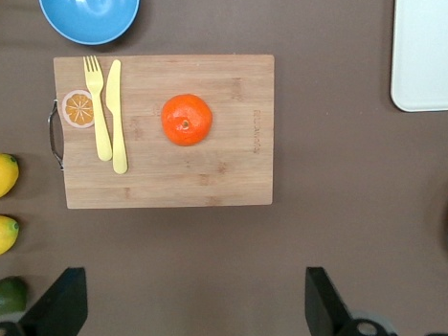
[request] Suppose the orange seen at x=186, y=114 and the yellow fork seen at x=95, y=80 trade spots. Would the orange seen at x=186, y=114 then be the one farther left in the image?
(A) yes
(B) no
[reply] A
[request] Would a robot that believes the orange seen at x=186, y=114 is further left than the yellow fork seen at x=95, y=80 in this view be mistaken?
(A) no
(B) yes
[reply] B
